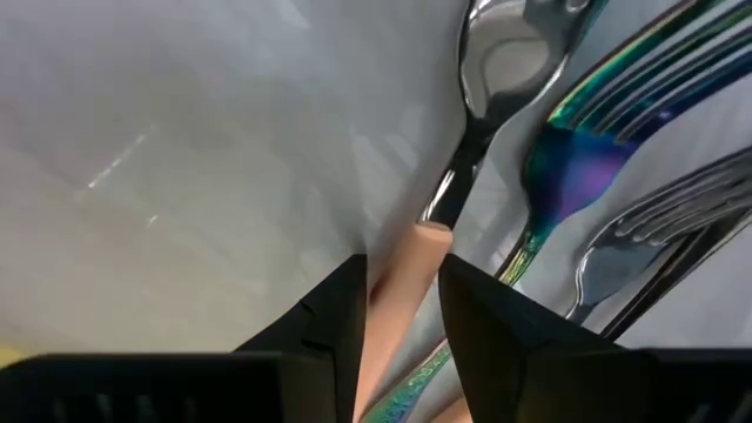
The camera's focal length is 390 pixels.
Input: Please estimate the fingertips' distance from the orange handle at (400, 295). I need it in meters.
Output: 0.007 m
